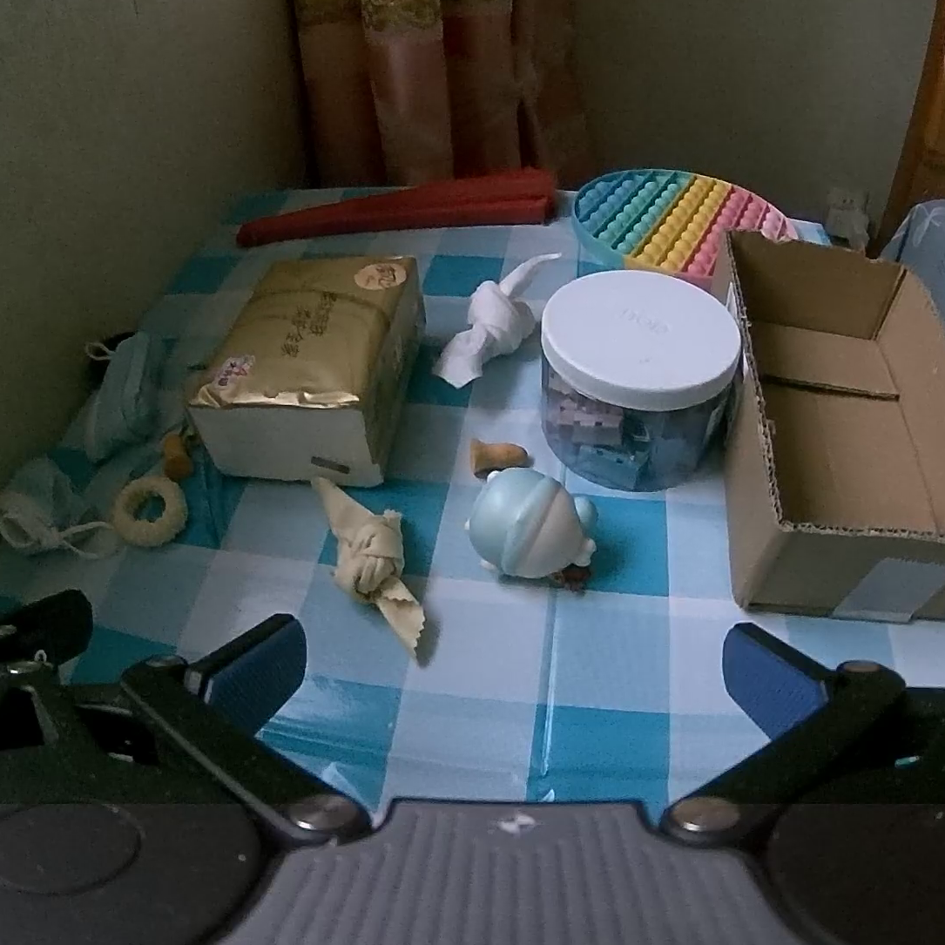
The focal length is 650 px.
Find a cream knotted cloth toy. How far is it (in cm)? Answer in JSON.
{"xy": [367, 539], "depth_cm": 27.0}
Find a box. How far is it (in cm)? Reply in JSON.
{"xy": [870, 492], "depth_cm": 31.7}
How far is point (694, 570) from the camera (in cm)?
29.0
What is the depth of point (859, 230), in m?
1.096
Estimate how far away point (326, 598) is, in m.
0.280
